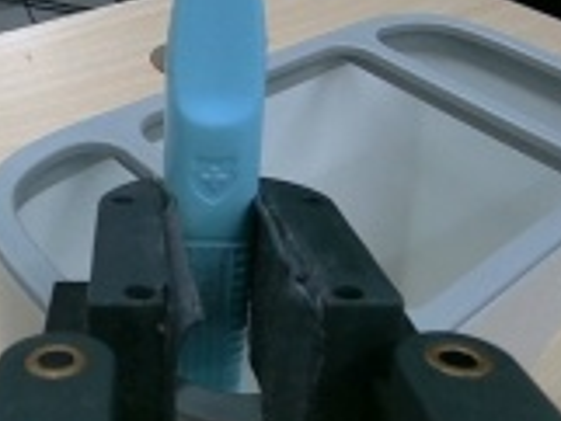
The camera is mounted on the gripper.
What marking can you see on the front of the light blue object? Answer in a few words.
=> A raised shield-shaped emblem
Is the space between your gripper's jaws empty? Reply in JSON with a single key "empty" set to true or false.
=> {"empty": false}
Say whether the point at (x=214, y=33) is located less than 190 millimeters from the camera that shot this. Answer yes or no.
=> Yes
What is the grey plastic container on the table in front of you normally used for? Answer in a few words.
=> Holding or storing items
